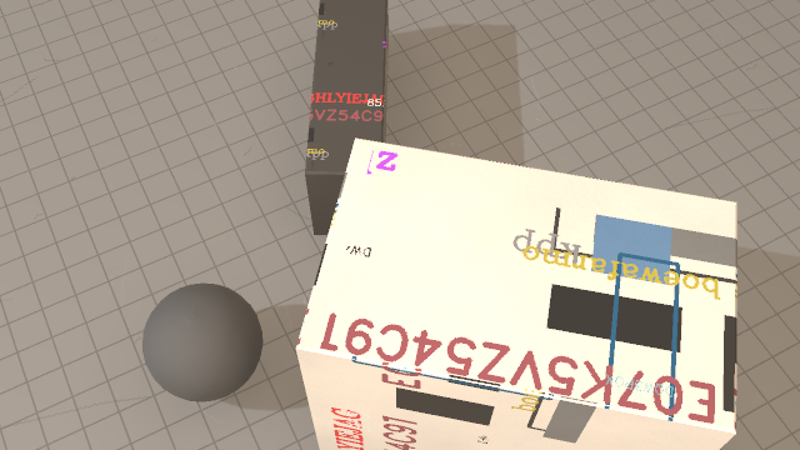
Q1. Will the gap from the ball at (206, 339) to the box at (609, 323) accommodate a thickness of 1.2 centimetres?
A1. Yes

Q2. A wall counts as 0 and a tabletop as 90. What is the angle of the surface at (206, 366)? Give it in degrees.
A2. About 40°

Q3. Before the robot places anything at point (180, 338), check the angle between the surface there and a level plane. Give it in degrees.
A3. About 22°

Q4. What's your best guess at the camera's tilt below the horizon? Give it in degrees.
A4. About 59°

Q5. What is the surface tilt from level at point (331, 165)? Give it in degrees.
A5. About 1°

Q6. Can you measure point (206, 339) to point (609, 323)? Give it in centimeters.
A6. About 13.7 centimetres

